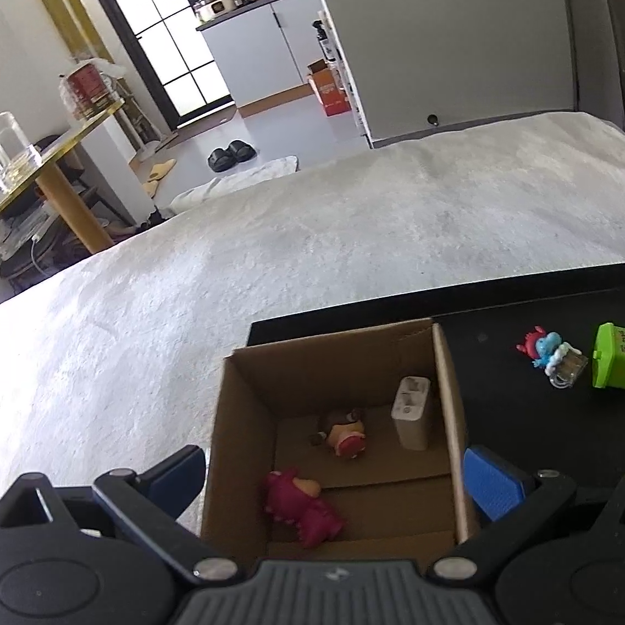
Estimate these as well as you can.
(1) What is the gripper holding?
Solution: Nothing
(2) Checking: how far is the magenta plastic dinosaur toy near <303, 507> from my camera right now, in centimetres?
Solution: 26.7
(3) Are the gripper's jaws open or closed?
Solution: Open
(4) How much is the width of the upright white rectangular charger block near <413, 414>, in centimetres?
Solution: 2.5
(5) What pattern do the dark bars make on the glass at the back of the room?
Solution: The dark bars form a grid that divides the glass into panes.
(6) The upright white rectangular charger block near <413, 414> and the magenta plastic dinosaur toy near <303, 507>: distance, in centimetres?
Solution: 9.8
